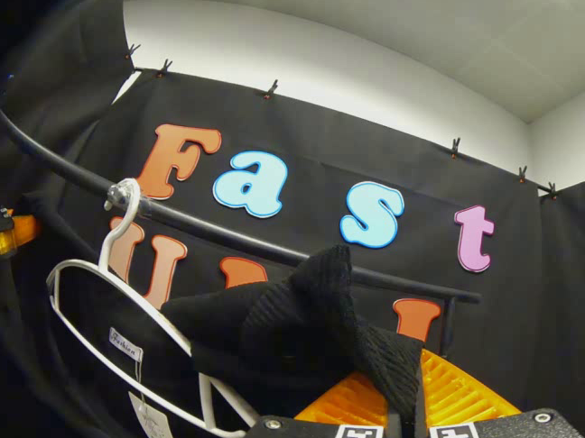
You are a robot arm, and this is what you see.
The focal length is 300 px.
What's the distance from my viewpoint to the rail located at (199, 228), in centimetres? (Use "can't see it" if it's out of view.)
25.4 cm

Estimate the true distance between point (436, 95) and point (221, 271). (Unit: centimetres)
202.0 cm

